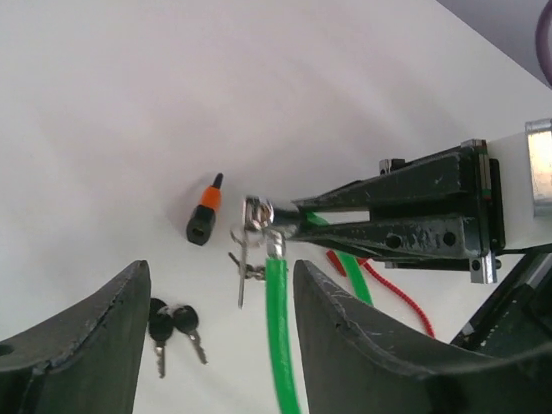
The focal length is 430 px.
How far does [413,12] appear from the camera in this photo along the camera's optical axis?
0.699m

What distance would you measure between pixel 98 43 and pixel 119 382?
0.508 metres

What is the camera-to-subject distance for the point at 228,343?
382mm

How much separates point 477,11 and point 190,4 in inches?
18.57

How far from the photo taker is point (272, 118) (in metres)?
0.521

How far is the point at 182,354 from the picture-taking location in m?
0.366

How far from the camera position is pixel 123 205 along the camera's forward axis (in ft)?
1.368

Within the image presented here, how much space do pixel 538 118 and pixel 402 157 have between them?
24.6 cm

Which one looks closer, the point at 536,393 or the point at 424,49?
the point at 536,393

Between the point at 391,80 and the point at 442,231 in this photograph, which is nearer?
the point at 442,231

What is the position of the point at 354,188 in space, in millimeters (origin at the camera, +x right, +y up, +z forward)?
(48, 11, 275)

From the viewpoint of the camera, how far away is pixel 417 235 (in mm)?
252

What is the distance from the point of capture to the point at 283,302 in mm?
242

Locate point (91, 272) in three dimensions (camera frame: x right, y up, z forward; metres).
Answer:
(-0.170, -0.060, 0.378)

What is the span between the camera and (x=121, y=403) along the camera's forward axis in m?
0.102

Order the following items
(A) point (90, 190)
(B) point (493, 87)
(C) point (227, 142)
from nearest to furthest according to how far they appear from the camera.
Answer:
(A) point (90, 190)
(C) point (227, 142)
(B) point (493, 87)

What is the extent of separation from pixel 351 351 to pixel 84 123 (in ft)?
1.465

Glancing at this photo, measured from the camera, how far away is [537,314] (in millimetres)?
471

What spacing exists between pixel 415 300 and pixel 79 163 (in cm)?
37.3

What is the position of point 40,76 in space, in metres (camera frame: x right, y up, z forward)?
(-0.268, 0.149, 0.464)

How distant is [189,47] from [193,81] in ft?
0.190

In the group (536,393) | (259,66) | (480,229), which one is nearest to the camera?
(536,393)

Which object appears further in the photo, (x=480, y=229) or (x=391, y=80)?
(x=391, y=80)
